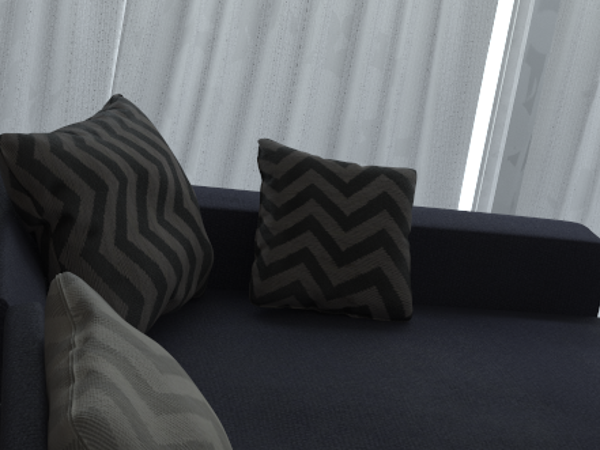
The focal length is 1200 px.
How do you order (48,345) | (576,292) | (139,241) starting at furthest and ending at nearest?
(576,292)
(139,241)
(48,345)

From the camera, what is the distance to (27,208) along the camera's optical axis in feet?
7.81

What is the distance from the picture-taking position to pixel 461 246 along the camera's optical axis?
3.12 m

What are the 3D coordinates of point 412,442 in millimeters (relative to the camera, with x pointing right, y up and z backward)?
(218, -407, -2392)

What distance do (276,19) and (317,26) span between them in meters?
0.13

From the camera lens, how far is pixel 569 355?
2.91 metres

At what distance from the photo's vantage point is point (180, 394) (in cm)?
173

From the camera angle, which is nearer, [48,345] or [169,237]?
[48,345]

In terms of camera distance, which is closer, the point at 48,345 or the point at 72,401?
the point at 72,401

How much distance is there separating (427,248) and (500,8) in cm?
101

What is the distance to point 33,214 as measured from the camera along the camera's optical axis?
2.38 m

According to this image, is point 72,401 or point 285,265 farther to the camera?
point 285,265

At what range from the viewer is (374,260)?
2.88 meters

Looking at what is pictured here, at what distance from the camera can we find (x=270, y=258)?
283 cm

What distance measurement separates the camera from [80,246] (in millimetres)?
2399

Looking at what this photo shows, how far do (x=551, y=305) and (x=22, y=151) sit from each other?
153 centimetres

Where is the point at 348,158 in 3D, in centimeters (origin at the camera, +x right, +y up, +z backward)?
(15, 20, -370)

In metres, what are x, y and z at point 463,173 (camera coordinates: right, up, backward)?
(0.51, 0.16, -3.77)

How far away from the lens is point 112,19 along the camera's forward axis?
3.37 meters

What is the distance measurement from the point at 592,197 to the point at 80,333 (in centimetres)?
243

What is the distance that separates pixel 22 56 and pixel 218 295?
0.96m

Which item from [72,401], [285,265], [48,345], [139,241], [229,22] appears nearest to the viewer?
[72,401]

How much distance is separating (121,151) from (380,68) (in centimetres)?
125
